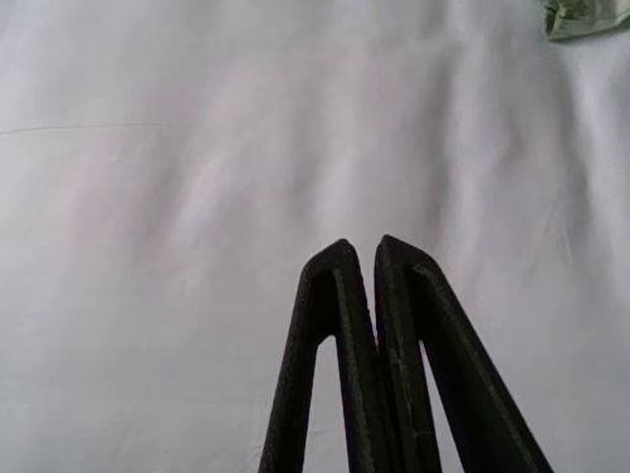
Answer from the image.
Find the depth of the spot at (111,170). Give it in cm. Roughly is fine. Close to 38 cm.
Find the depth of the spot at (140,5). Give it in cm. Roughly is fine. Close to 46 cm.
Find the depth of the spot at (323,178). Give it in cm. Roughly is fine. Close to 39 cm.
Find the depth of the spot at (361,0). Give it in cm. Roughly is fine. Close to 48 cm.
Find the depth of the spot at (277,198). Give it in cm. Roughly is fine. Close to 38 cm.
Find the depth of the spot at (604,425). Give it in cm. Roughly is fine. Close to 33 cm.
